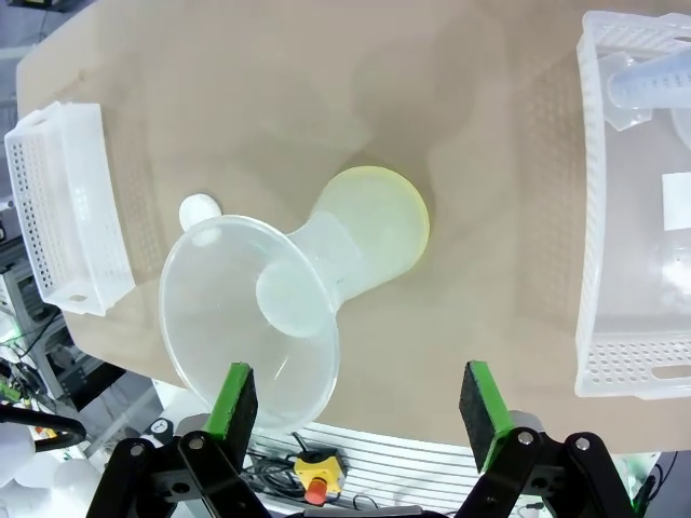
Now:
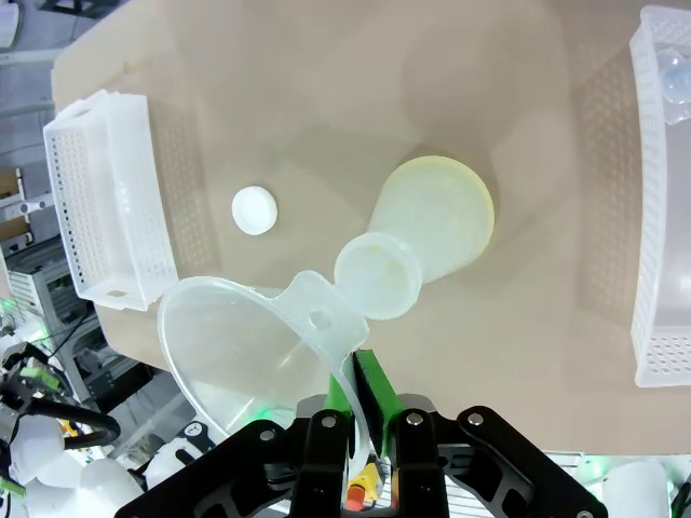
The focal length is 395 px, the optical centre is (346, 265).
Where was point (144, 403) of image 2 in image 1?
[118, 396]
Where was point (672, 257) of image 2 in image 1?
[617, 265]
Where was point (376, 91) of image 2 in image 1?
[313, 100]
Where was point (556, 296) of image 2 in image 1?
[496, 302]
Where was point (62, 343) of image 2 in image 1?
[34, 342]
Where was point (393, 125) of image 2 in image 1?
[330, 134]
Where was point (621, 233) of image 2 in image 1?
[562, 241]
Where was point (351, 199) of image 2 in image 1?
[291, 207]
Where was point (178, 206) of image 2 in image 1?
[132, 212]
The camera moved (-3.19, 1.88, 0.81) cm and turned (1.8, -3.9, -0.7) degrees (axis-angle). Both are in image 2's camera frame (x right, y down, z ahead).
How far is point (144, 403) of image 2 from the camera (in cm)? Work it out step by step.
Match in image 1: (118, 396)
Lens distortion: too large to triangulate
Estimated depth ≈ 239.1 cm
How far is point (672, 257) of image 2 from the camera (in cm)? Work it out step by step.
Match in image 1: (617, 265)
Lens distortion: too large to triangulate
Estimated depth ≈ 26.7 cm
